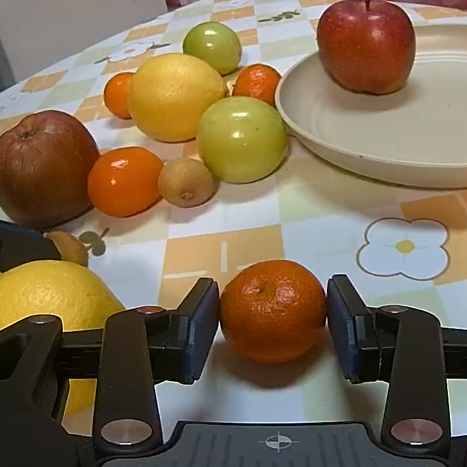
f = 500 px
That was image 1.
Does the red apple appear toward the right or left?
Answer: right
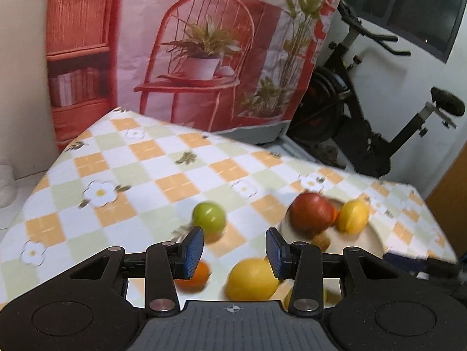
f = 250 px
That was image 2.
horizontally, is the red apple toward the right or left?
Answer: right
